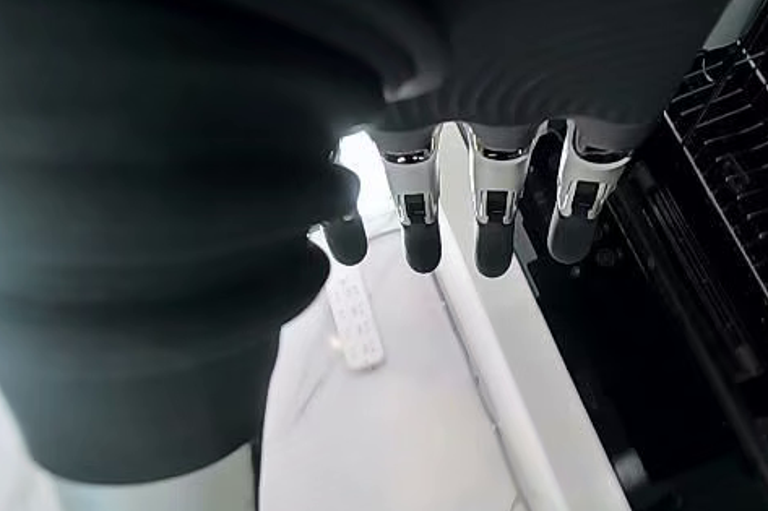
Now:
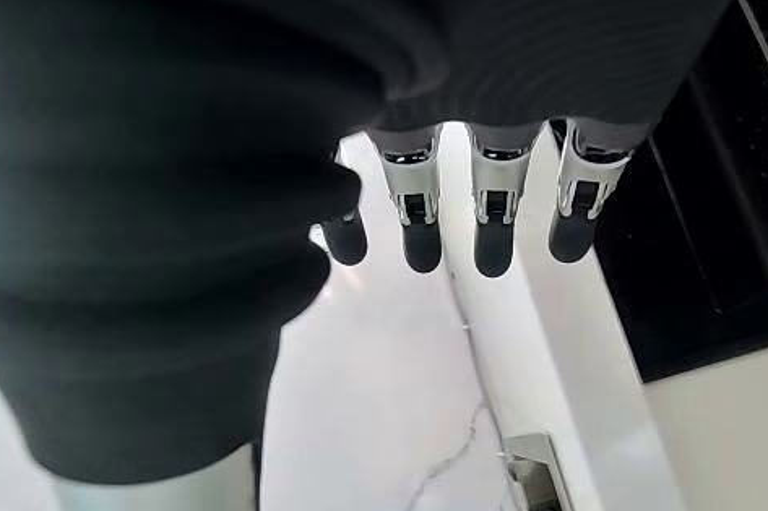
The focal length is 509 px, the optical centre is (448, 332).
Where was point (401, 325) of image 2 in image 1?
[436, 433]
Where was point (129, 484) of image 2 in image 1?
on the gripper
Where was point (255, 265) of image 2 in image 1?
on the gripper
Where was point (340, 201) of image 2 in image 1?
on the gripper
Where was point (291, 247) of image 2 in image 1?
on the gripper
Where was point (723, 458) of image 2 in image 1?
out of view
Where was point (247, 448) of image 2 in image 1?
on the gripper
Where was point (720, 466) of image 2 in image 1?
out of view
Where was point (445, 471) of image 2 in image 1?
out of view
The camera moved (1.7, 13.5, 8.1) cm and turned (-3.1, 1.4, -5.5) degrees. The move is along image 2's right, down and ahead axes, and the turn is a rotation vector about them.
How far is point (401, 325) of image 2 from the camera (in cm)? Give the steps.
In image 1: (436, 433)
Lens distortion: small
Corrected for the turn = (436, 433) rotated by (3.1, -1.4, 5.5) degrees = (415, 403)
Disparity in y = 403 − 325 = 78 px
Pixels from centre = 403 − 332 = 71 px
Depth = (focal length × move down − pixels from centre × move ahead) / disparity = (509 × 13.5 − 71 × 8.1) / 78 = (6871.5 − 575.1) / 78 = 6296.4 / 78 = 80.7 cm
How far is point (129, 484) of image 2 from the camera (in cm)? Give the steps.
In image 1: it moves with the camera, so can't triangulate
Estimated depth ≈ 6.0 cm
